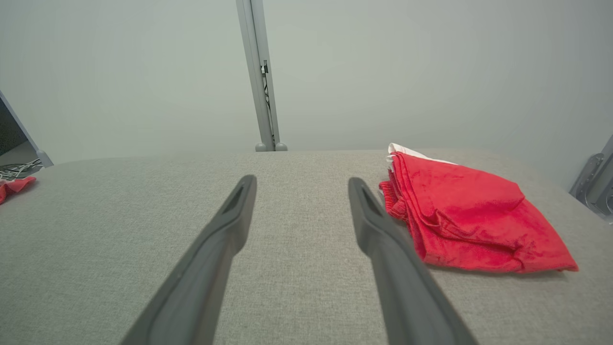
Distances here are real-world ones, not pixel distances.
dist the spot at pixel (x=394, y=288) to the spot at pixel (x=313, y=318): 17 centimetres
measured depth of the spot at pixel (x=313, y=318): 20 centimetres
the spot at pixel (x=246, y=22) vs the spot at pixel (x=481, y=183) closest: The spot at pixel (x=481, y=183)
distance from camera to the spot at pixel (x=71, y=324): 21 centimetres
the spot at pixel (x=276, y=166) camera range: 42 centimetres
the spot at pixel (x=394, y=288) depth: 6 centimetres
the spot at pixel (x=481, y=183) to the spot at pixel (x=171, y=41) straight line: 79 centimetres
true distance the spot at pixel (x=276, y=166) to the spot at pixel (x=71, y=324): 31 centimetres
